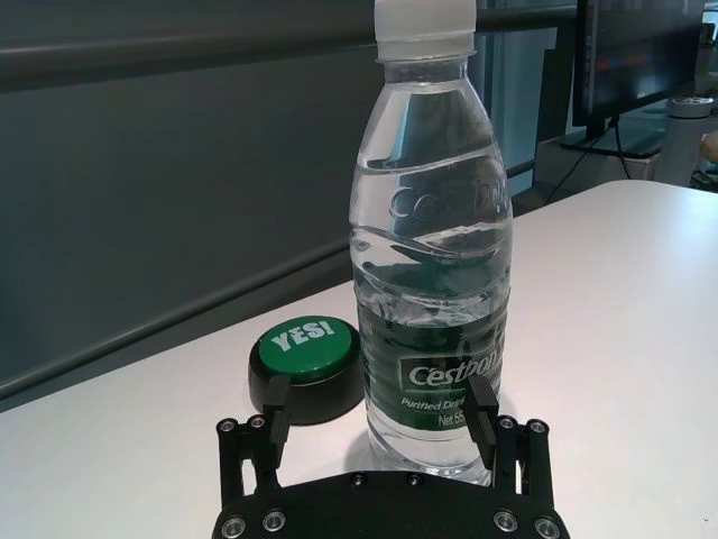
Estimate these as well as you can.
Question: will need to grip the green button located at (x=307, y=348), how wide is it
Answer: Roughly 6.1 cm

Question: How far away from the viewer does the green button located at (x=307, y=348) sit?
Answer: Roughly 28.7 cm

